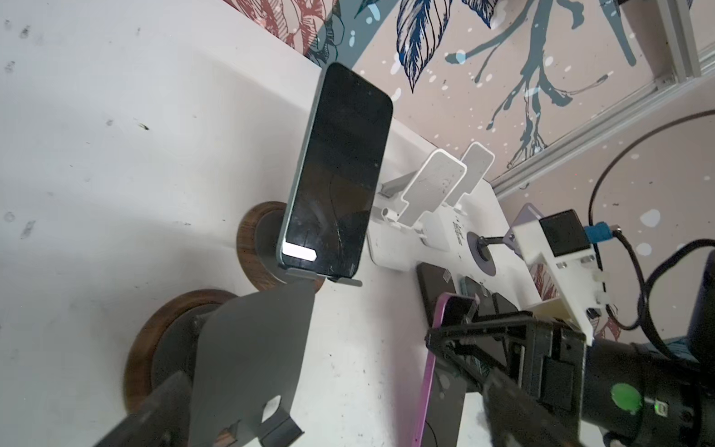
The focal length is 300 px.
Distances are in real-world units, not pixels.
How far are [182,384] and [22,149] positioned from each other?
20.5 cm

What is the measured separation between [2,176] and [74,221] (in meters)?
0.043

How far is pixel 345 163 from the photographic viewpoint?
23.4cm

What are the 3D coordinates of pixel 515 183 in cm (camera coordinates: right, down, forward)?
(43.6, -10.6, 88.0)

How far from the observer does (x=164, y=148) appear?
9.65 inches

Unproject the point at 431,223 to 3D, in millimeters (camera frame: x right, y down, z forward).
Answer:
(119, -2, 510)

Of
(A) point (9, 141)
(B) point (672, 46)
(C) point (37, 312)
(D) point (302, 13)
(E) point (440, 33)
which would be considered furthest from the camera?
(B) point (672, 46)

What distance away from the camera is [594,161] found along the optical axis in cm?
76.4

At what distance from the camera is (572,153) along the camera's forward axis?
2.613 feet

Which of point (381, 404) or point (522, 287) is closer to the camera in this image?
point (381, 404)

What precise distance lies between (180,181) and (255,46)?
0.823 feet

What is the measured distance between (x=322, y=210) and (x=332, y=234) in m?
0.019

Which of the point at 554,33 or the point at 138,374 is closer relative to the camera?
the point at 138,374

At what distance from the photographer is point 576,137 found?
0.786 metres

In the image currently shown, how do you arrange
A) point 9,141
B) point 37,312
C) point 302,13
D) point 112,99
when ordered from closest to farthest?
point 37,312
point 9,141
point 112,99
point 302,13

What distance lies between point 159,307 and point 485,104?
0.708 metres

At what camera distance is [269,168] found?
1.049ft

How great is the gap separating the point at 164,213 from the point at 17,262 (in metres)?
0.082

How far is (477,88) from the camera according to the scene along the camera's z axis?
0.653 meters

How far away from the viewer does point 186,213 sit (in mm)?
235

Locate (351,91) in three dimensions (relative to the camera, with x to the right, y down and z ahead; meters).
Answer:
(-0.005, -0.094, 0.231)

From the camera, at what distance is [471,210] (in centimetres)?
67.5
